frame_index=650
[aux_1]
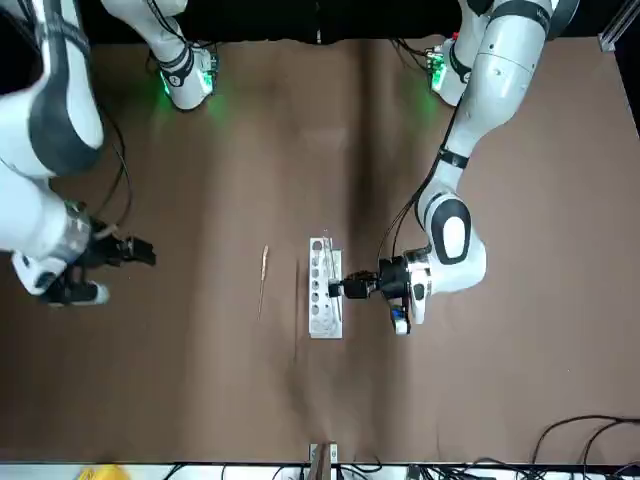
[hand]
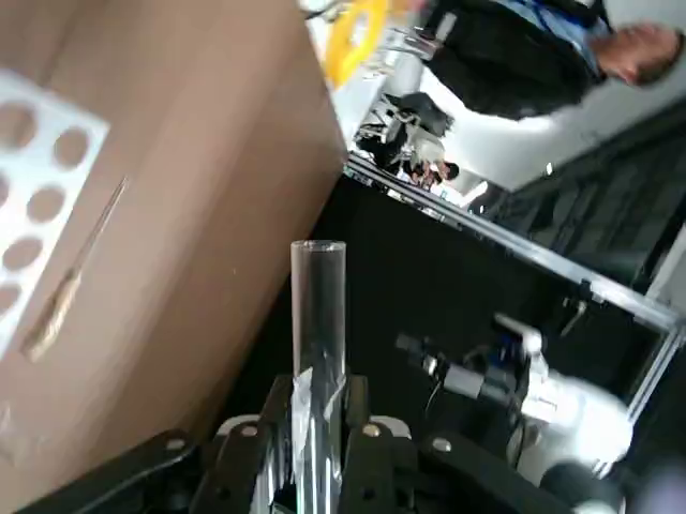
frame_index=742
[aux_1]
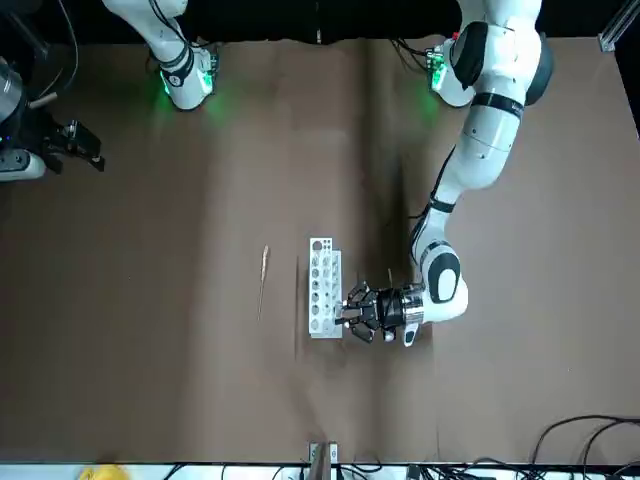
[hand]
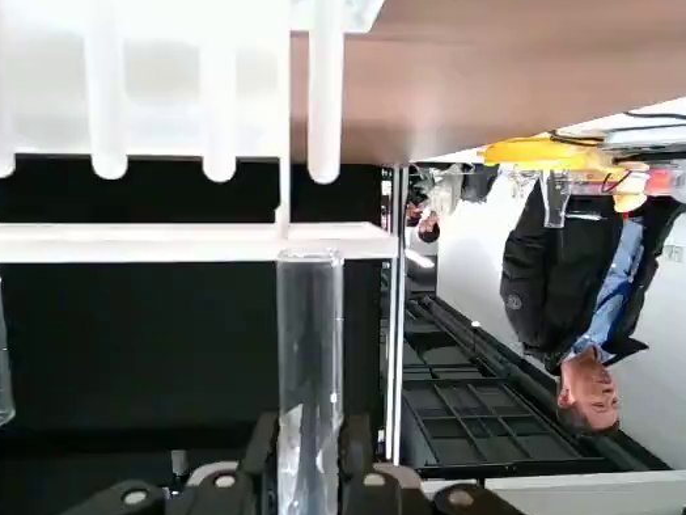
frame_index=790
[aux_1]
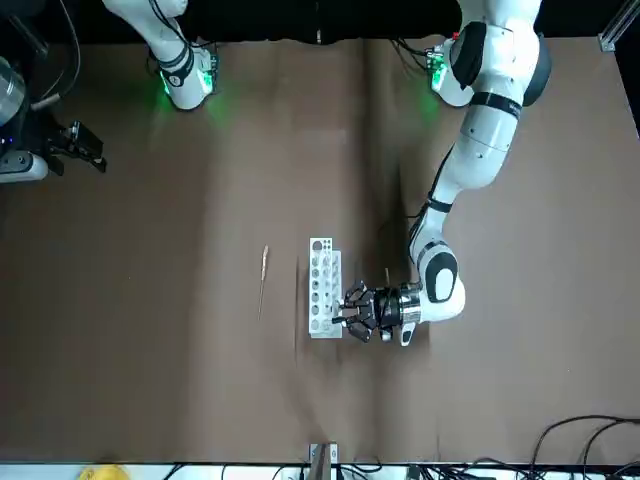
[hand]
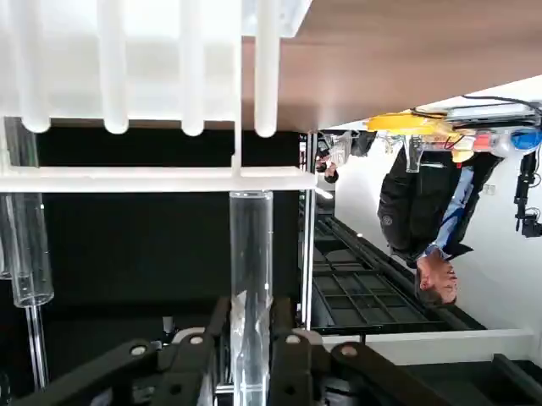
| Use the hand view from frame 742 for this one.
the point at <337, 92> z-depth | 5.3 inches. |
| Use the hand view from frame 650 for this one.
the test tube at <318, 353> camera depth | 5.9 inches. |
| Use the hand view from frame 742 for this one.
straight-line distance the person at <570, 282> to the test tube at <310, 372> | 54.7 inches. |
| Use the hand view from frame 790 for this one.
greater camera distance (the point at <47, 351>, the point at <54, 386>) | The point at <47, 351>. |
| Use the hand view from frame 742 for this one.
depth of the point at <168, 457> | 56.1 inches. |
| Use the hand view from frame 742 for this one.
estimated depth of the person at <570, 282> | 54.3 inches. |
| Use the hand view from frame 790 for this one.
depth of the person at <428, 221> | 54.2 inches. |
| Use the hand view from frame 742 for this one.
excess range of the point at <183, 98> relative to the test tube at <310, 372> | 1.3 inches. |
